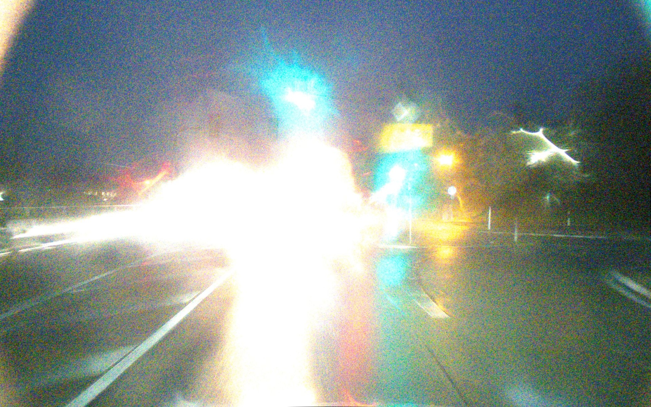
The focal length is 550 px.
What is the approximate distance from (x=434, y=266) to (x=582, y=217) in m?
30.4

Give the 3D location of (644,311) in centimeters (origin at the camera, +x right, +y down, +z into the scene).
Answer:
(453, 153, 791)

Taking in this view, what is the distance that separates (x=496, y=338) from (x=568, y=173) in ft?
138

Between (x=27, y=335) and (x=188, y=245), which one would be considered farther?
(x=188, y=245)

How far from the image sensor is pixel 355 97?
2297 centimetres

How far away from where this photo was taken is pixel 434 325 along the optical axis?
6956mm

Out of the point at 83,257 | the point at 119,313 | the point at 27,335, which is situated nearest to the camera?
the point at 27,335

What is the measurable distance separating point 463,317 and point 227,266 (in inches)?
265

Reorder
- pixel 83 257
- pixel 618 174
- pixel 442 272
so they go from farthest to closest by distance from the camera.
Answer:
1. pixel 618 174
2. pixel 83 257
3. pixel 442 272

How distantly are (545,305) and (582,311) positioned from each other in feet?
1.67

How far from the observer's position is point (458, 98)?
22489mm

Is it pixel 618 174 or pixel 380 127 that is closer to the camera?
pixel 380 127

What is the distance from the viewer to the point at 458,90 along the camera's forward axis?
22416 mm

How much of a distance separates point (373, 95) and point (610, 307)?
16.0m

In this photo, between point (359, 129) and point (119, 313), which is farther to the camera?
point (359, 129)

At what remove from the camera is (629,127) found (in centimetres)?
6879

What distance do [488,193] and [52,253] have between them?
40051 millimetres

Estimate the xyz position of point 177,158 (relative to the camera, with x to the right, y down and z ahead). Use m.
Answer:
(-9.48, -2.44, 33.88)

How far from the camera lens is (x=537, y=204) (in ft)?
137

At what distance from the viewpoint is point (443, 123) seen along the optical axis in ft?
74.5

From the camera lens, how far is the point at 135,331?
6539mm

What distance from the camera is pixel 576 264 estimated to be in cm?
1383

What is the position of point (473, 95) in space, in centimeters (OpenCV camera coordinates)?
(582, -407, 2236)
